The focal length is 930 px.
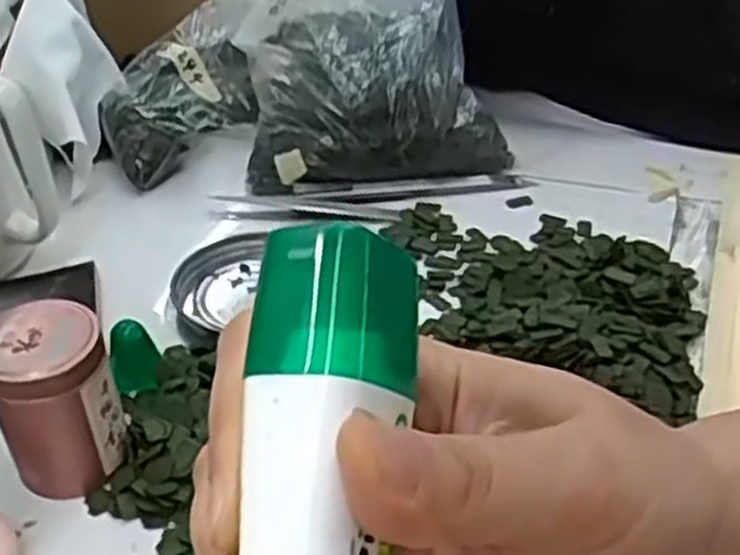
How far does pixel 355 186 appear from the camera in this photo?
0.512 metres

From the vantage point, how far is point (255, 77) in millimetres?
543

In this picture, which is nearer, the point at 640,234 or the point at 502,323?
the point at 502,323

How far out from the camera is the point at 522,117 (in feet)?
1.917

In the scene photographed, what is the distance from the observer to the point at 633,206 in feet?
1.664

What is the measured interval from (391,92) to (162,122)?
13.0 cm

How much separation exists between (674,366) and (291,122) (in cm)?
24.6

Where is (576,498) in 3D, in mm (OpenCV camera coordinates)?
(38, 40, 168)

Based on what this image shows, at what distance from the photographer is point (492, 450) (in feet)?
0.539

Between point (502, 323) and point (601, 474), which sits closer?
point (601, 474)

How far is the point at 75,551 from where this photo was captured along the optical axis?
0.334m

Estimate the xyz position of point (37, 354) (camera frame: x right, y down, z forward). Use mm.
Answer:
(-117, 27, 323)

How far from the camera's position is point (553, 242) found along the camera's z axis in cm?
47.7

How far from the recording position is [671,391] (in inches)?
14.85

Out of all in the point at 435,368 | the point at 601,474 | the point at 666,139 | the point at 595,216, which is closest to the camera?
the point at 601,474

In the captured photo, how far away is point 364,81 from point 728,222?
0.676ft

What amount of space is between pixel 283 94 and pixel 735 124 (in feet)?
0.867

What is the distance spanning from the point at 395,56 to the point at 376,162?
57mm

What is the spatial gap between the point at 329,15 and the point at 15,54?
0.175 metres

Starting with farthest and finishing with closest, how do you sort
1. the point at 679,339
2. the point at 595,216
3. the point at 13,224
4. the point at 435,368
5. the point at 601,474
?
1. the point at 595,216
2. the point at 13,224
3. the point at 679,339
4. the point at 435,368
5. the point at 601,474

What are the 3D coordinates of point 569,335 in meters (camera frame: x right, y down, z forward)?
(0.085, 0.025, 0.396)

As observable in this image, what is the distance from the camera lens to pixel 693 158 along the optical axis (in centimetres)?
54.7

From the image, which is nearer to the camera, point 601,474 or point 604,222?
point 601,474
